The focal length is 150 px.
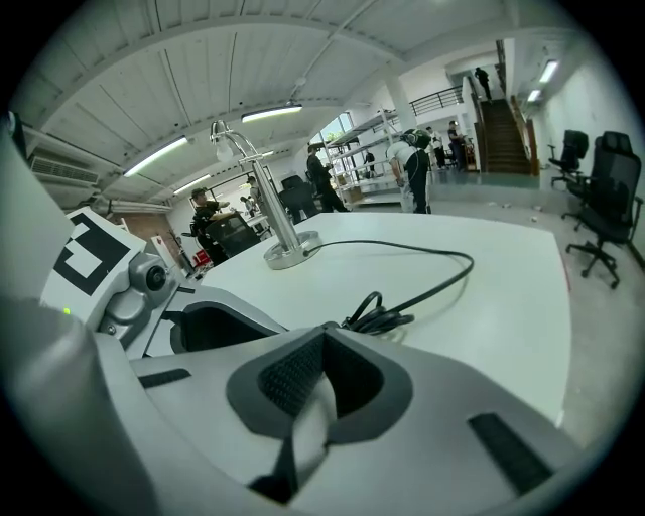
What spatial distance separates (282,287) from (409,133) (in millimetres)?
2298

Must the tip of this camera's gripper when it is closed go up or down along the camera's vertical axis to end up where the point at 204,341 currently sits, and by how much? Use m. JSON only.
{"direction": "down", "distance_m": 0.024}

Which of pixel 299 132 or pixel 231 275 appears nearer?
pixel 231 275

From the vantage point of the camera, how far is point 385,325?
111 millimetres

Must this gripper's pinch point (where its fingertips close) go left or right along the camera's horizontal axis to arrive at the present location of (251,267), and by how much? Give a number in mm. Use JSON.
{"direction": "left", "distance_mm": 201}

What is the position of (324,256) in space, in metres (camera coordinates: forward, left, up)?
(0.306, 0.004, -0.006)

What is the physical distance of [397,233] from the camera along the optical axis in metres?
0.285

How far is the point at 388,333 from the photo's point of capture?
0.126 metres

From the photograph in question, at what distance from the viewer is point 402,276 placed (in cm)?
18.1

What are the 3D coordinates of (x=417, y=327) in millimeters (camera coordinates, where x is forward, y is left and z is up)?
(118, -83, -66)

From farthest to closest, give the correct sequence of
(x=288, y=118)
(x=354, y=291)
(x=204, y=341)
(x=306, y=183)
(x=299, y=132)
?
(x=299, y=132) > (x=288, y=118) > (x=306, y=183) > (x=354, y=291) > (x=204, y=341)

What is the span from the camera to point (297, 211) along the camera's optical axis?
2200 millimetres

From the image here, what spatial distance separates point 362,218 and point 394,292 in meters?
0.323

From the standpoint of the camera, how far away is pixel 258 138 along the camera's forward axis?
336.8 centimetres

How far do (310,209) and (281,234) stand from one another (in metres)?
1.988

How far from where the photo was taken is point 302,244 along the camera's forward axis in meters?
0.326

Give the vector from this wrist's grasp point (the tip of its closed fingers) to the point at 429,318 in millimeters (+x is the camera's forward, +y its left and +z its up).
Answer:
(12, -103, -7)

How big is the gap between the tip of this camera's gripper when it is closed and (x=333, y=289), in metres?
0.104

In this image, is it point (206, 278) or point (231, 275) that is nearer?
point (231, 275)

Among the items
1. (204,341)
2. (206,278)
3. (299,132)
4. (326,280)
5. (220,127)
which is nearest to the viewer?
(204,341)

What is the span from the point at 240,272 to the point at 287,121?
4411mm

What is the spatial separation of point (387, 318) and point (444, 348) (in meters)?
0.055

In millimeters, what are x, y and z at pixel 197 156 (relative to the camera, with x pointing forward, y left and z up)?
(2680, 3150, 2370)

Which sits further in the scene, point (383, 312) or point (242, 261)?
point (242, 261)

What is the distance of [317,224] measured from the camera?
1.842 feet

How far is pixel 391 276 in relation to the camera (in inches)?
7.43

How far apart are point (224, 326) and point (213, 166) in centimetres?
533.5
